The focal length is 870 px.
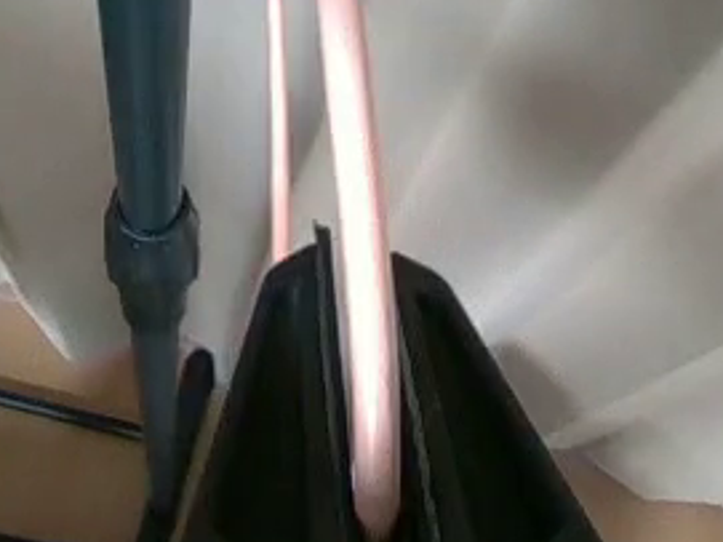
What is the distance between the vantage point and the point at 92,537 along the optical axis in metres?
0.987

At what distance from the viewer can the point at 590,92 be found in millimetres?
483

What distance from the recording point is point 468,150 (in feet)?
1.834

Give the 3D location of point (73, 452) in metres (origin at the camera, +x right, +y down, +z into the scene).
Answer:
(-0.346, 0.218, 1.005)

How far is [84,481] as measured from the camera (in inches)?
39.39

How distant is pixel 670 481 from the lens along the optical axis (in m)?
1.147

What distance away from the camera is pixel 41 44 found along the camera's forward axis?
0.482m

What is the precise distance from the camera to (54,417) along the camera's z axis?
3.309 feet

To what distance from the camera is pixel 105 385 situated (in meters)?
1.033

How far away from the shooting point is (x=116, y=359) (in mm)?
1043
